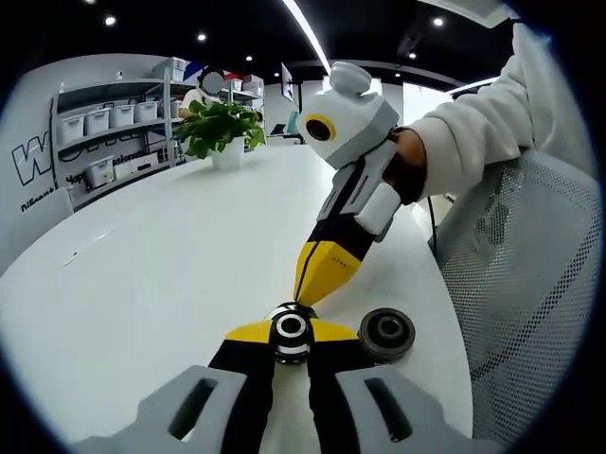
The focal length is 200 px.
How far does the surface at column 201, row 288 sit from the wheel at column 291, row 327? about 107 mm
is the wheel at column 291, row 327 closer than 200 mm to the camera yes
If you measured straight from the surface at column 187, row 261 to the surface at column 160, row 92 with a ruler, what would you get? about 3090 mm
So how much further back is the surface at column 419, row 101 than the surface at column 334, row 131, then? about 3851 mm
